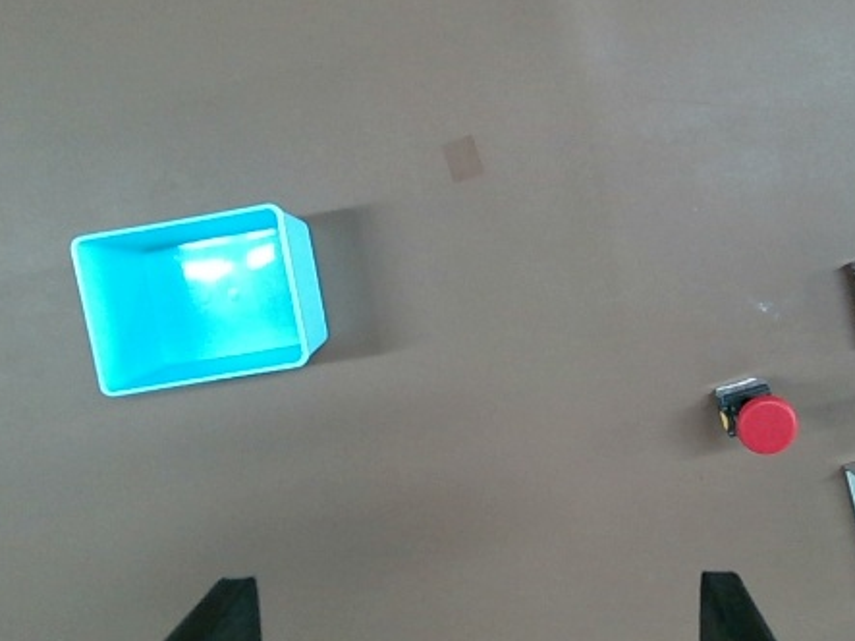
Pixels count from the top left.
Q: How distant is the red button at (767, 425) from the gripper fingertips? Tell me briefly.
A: Looks like 36 centimeters.
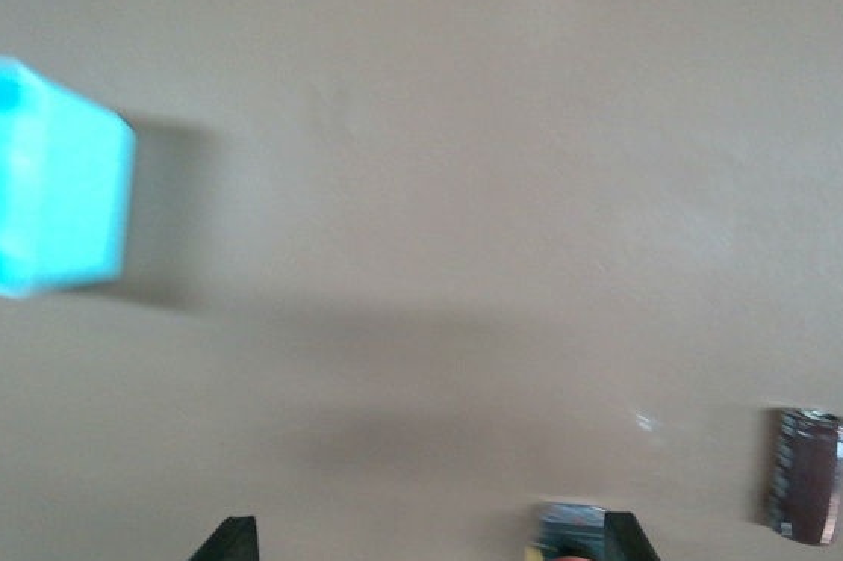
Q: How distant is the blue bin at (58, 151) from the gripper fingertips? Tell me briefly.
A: Looks like 28 centimeters.
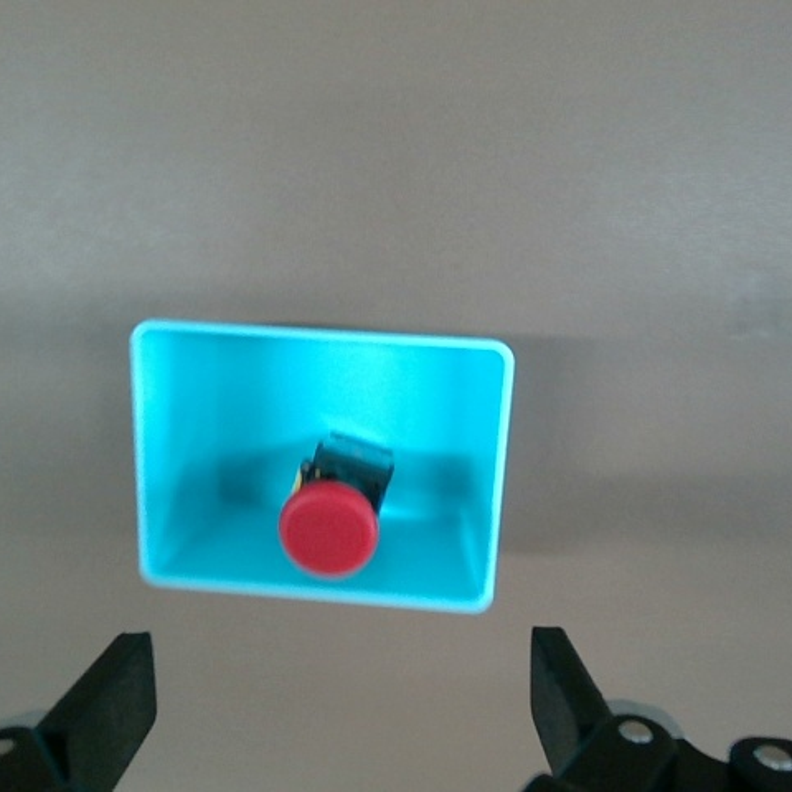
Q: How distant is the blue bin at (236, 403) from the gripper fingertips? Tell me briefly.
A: Looks like 18 centimeters.
